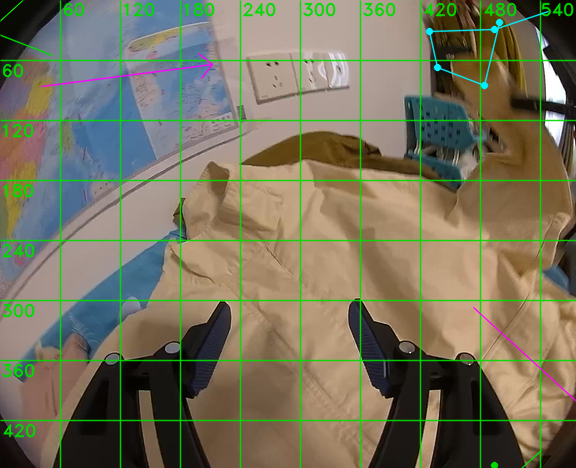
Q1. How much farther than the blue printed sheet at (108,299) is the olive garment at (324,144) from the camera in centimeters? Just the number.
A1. 12.5

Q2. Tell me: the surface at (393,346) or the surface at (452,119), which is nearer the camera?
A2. surface at (393,346)

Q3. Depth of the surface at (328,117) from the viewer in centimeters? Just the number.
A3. 37.9

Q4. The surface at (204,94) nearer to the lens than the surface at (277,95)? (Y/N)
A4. Y

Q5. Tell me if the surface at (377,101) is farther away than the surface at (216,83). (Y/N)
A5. Y

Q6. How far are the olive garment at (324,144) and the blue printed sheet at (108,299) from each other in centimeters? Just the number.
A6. 42.2

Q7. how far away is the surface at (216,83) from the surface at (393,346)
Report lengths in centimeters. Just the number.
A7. 33.0

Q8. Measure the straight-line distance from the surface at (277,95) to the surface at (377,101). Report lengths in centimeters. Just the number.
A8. 33.9

